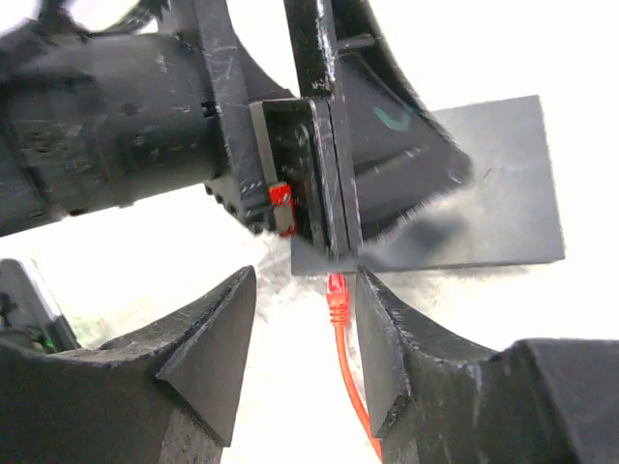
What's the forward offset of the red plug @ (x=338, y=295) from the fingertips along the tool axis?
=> around 44 mm
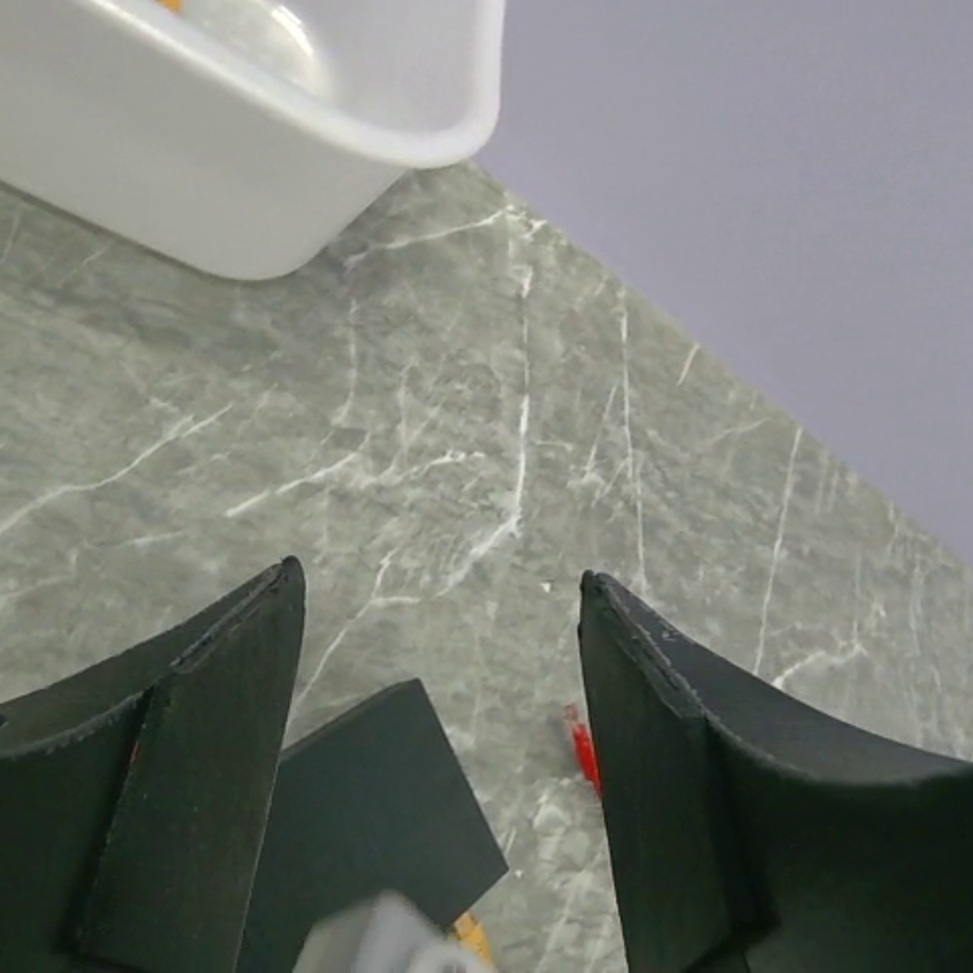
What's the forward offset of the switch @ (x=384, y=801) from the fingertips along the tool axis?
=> around 32 mm
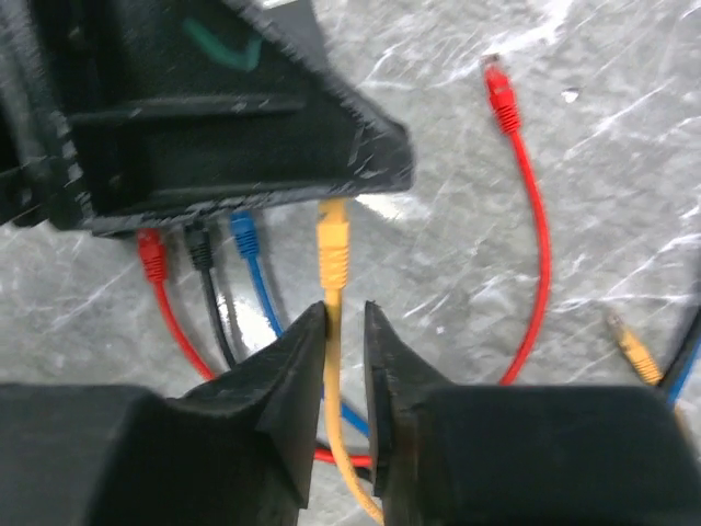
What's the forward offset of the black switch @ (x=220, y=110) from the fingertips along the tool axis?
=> around 8 mm
